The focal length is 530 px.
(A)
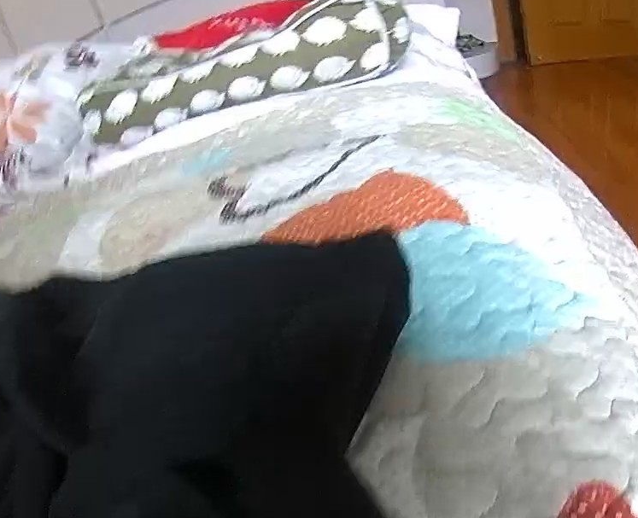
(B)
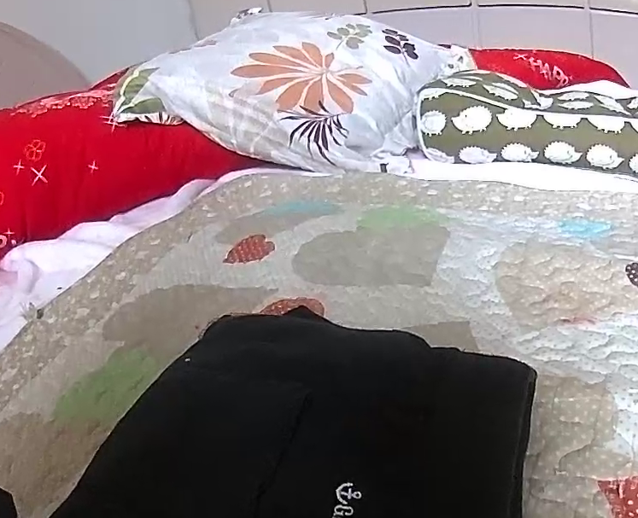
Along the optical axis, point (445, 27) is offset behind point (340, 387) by 1.684 m.
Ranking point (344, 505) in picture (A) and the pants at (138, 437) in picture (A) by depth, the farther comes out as the pants at (138, 437) in picture (A).
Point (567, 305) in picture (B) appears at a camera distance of 0.326 m.
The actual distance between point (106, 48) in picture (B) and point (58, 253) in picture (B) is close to 1.654 m.
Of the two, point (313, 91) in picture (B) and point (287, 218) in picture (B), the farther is point (313, 91) in picture (B).
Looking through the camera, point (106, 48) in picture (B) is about 1.929 m away.
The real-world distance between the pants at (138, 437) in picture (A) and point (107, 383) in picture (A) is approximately 0.044 m.
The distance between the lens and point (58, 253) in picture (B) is 0.633 m.
